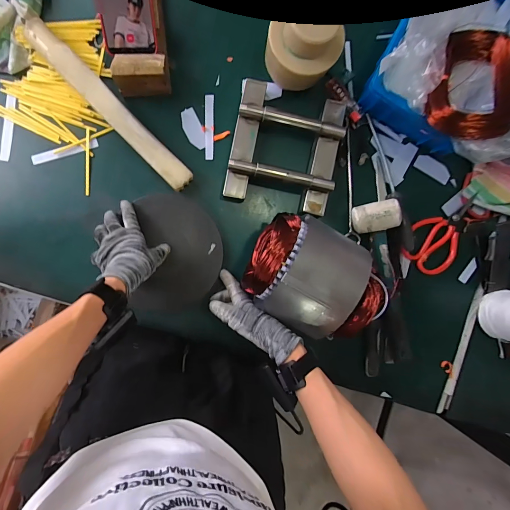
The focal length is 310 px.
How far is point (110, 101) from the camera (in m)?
0.485
